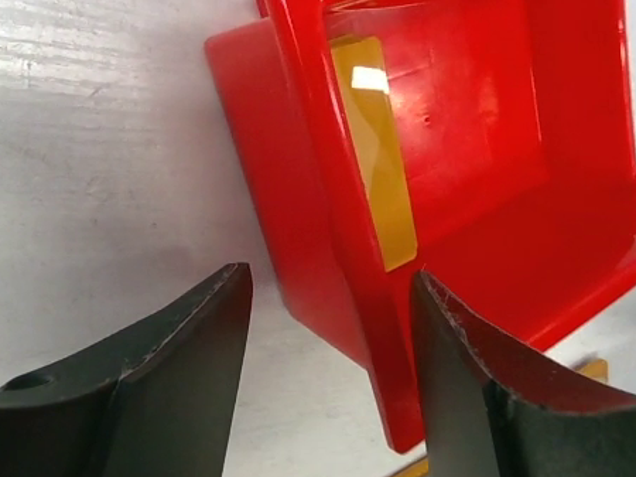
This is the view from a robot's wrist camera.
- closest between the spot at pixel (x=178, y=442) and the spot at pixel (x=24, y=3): spot at pixel (x=178, y=442)
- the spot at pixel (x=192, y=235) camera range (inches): 7.3
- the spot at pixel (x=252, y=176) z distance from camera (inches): 7.2
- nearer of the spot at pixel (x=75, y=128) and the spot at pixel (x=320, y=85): spot at pixel (x=320, y=85)
